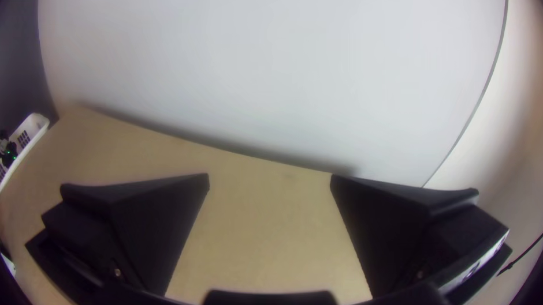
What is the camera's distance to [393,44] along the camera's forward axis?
351mm

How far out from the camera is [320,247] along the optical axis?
353mm

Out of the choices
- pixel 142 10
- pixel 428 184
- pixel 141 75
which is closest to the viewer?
pixel 142 10

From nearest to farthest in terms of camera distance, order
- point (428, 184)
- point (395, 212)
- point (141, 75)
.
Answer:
point (395, 212), point (141, 75), point (428, 184)

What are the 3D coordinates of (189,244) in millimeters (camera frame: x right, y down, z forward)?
(-150, 174, 317)

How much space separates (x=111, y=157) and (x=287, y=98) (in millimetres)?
505

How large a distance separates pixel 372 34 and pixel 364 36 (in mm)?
20

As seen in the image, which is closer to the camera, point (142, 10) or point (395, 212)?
point (395, 212)

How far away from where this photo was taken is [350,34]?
14.14 inches

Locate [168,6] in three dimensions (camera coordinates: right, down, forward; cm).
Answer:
(-26.3, -36.0, 34.7)

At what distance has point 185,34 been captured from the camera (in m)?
0.402

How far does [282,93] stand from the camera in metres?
0.485

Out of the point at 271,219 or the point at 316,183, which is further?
the point at 316,183

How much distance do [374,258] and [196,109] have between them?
0.581 meters

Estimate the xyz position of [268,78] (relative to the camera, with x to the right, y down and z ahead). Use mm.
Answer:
(-8, -180, 463)

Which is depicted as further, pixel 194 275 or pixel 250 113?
pixel 250 113

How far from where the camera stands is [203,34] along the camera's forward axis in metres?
0.400

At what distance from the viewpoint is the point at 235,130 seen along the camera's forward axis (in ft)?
1.930

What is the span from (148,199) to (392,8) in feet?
1.689

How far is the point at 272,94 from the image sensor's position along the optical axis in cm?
49.0

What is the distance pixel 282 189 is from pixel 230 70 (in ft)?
1.037

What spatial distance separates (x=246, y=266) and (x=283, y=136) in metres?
0.376

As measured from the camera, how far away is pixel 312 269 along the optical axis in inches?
12.52
